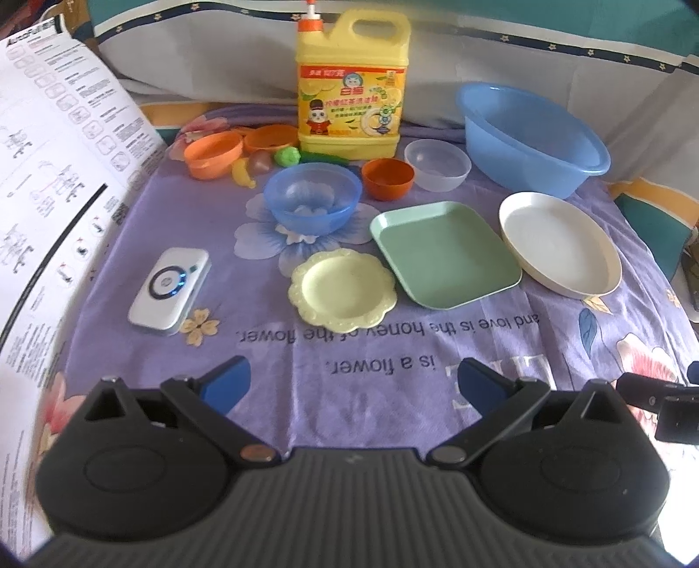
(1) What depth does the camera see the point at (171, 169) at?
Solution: Close to 17.3 in.
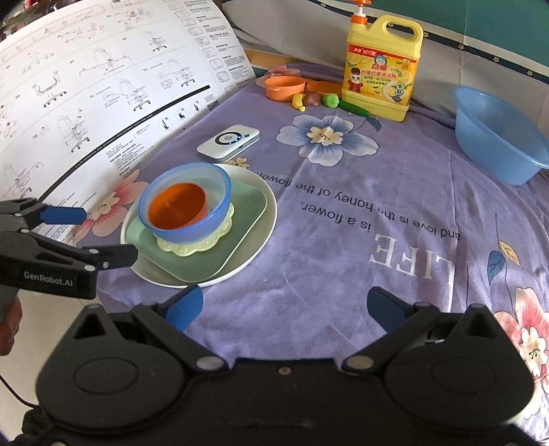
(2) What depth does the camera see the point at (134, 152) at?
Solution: Close to 16.1 in.
